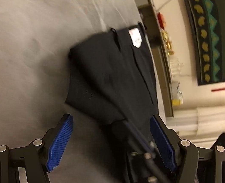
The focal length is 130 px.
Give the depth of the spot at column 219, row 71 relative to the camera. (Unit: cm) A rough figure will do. Estimated at 155 cm.
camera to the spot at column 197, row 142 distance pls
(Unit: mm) Around 1974 mm.
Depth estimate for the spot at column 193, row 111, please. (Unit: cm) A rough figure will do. Roughly 204 cm from the viewpoint.
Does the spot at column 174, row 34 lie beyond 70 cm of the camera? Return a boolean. true
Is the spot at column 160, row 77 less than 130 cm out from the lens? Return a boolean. false
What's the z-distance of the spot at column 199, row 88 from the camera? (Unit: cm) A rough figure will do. The depth is 197 cm.
